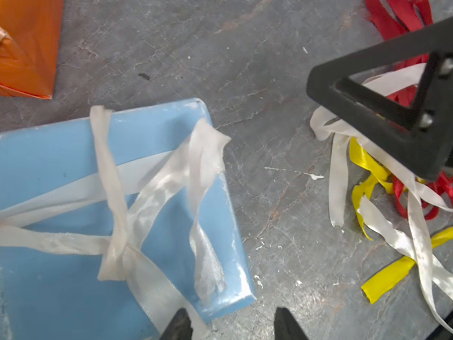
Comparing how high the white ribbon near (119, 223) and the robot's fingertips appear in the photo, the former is higher.
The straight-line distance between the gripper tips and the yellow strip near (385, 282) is 22.6 cm.
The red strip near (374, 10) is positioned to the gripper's right.
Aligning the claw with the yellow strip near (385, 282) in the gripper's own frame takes 15.9 cm right and 11.2 cm down.
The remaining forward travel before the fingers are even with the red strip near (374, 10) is 32.9 cm.
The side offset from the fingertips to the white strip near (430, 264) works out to 20.8 cm right.
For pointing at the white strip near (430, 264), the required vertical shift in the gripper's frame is down.
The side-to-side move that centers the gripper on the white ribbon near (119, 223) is 5.9 cm left.
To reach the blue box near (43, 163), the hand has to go left.
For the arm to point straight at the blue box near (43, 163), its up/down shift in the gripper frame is 3.5 cm up.
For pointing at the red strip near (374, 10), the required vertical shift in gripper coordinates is up.
